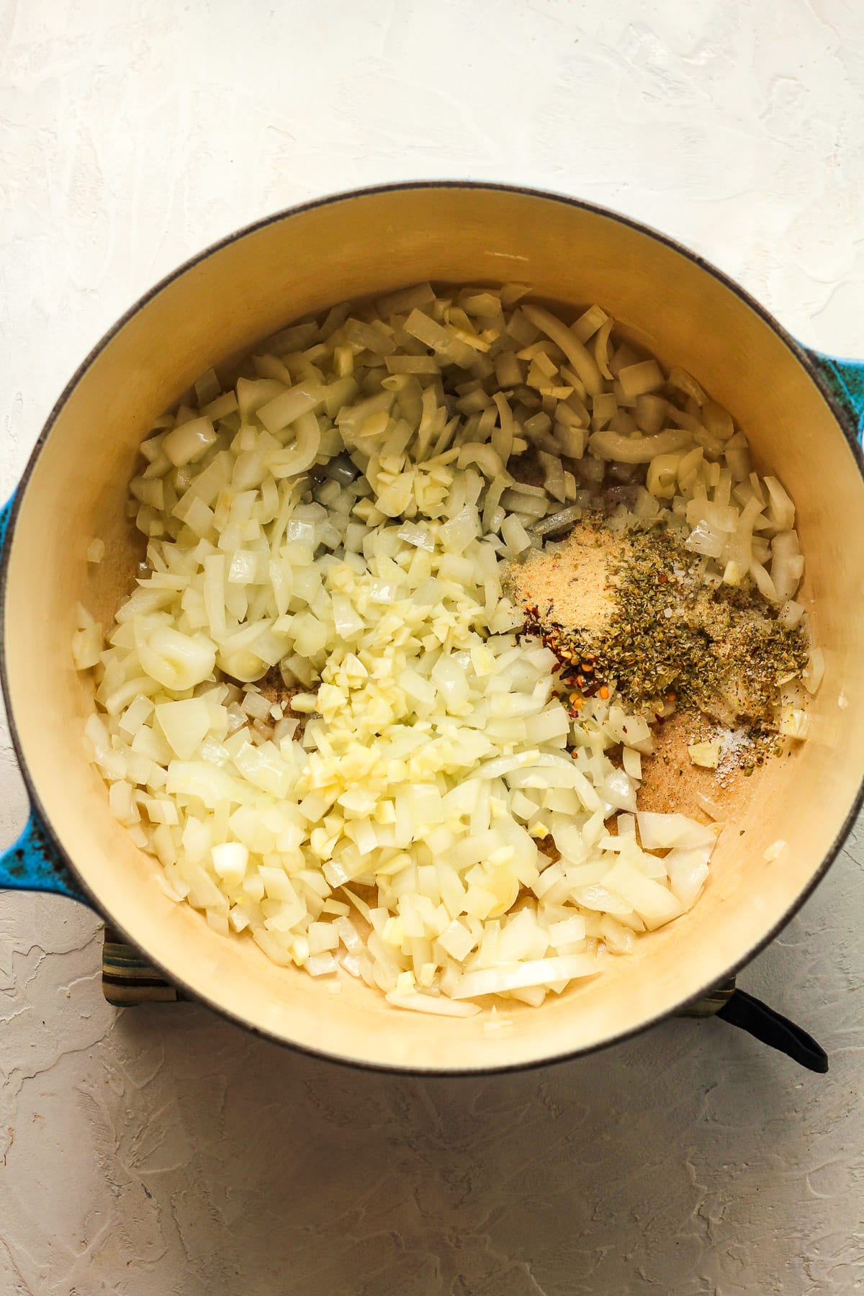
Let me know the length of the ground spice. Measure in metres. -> 0.080 m
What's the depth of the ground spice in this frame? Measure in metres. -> 0.307 m
